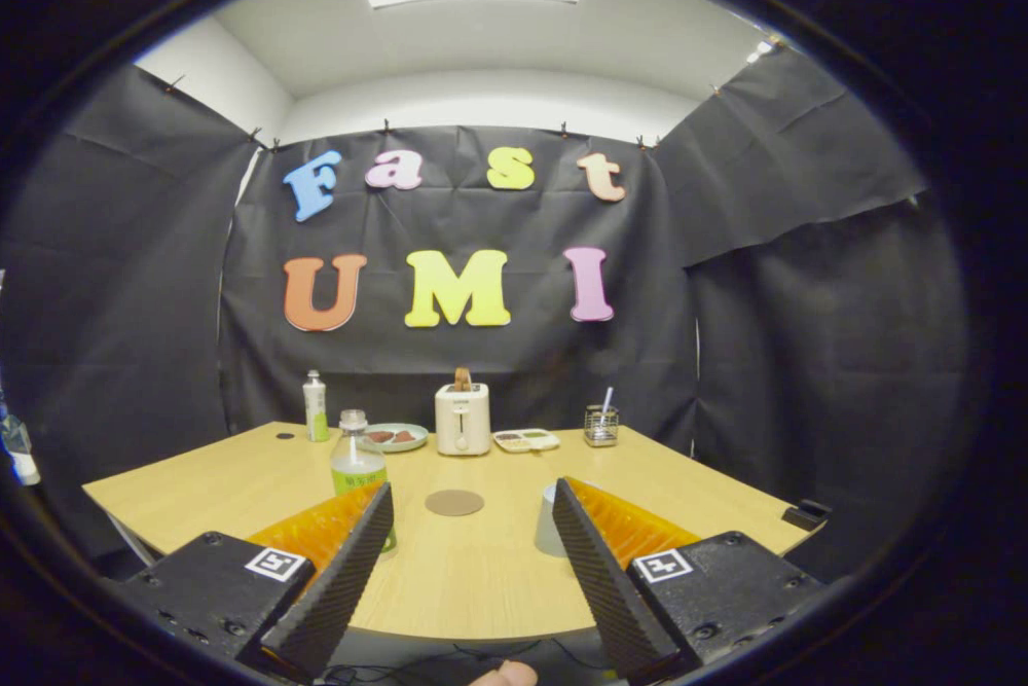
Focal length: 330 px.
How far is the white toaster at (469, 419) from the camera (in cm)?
77.0
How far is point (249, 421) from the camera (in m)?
1.00
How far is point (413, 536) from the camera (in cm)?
38.5
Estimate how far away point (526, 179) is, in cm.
113.9
